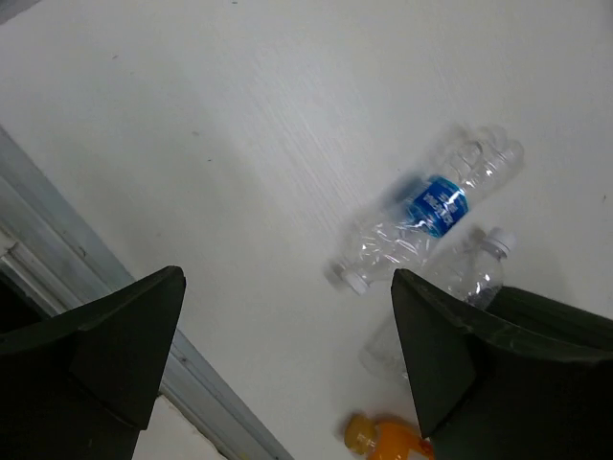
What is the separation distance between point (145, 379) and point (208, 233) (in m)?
0.27

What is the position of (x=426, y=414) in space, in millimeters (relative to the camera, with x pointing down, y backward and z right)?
(54, -111, 38)

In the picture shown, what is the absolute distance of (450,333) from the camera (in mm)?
91

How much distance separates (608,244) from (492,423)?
0.58m

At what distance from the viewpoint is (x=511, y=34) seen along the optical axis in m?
0.41

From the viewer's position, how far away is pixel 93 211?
35.1 cm

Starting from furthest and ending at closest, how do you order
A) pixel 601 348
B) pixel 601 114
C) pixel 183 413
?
pixel 601 114
pixel 183 413
pixel 601 348

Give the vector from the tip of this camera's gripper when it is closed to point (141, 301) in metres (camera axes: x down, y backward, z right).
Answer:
(0.004, 0.037, -0.042)

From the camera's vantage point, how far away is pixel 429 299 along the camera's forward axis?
10.7cm

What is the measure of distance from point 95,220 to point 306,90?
0.24 metres

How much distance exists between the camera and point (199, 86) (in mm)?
350

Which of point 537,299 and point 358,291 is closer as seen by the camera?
point 358,291

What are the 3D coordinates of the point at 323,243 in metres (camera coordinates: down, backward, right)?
(0.011, -0.412, 0.026)

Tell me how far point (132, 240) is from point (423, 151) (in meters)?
0.32

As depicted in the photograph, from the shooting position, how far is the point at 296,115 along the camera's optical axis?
1.237 feet

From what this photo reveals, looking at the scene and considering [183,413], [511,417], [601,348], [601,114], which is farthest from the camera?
[601,114]

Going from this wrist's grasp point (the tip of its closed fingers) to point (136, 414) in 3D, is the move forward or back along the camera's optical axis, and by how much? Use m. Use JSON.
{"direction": "back", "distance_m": 0.040}

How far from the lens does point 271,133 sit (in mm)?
375

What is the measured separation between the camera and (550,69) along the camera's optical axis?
0.43 meters

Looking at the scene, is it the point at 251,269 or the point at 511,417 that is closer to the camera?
the point at 511,417

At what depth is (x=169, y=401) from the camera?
0.41 metres

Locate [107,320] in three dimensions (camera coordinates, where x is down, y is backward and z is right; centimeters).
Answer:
(2.2, -9.3, -4.8)

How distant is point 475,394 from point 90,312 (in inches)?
3.69

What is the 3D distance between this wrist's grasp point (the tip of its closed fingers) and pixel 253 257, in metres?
0.25

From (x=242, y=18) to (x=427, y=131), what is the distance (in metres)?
0.22

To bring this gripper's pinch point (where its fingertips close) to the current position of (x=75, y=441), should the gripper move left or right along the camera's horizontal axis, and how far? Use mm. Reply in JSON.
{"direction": "left", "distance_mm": 44}
